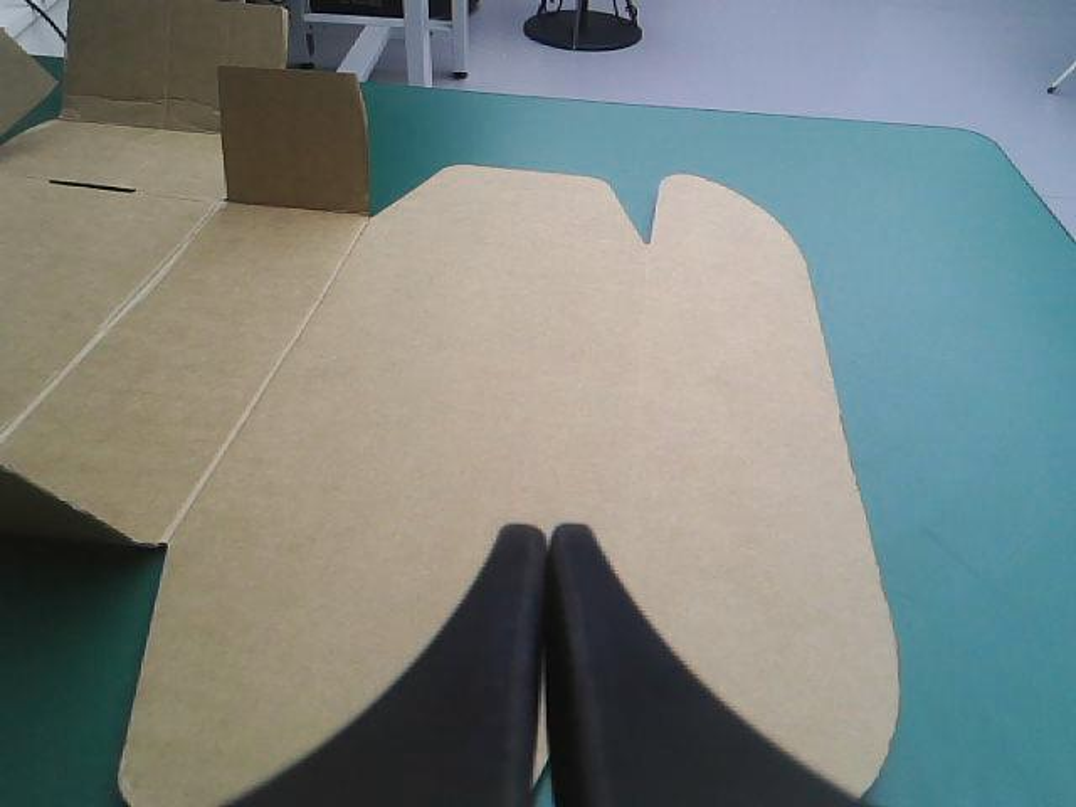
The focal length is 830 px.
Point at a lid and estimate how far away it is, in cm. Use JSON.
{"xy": [555, 337], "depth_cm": 44.9}
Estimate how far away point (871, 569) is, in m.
0.34
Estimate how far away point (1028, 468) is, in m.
0.39
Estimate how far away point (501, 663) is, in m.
0.08
